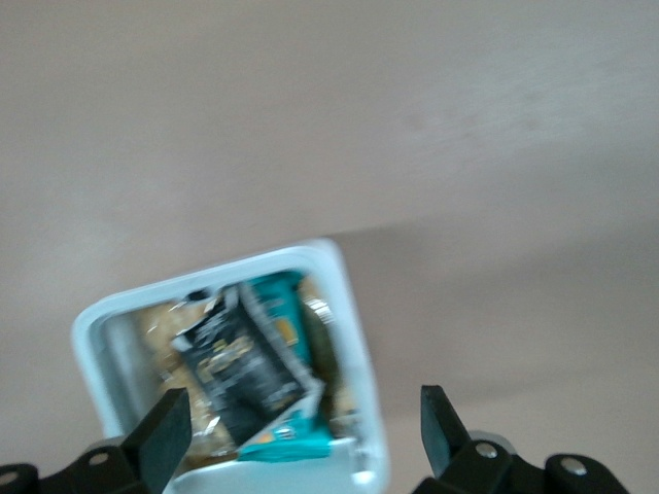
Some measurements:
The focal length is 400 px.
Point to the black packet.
(x=241, y=376)

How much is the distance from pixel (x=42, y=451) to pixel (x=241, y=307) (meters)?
0.304

